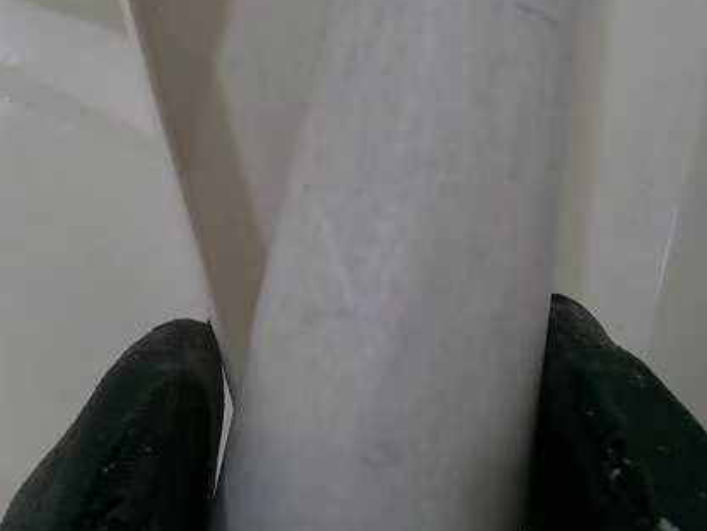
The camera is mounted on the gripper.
Give the depth of the point at (268, 274) relative to the camera. Answer in a sentence.
=> From where the picture was taken, the point at (268, 274) is about 7.8 centimeters away.
From the camera, how far is the point at (376, 528)? Answer in a sentence.
=> In camera coordinates, the point at (376, 528) has a depth of 6.8 centimeters.
Taking depth into account, what's the distance between the point at (268, 274) and the point at (526, 381)? Answer in a sentence.
=> Going straight from the point at (268, 274) to the point at (526, 381) covers 3.0 centimeters.
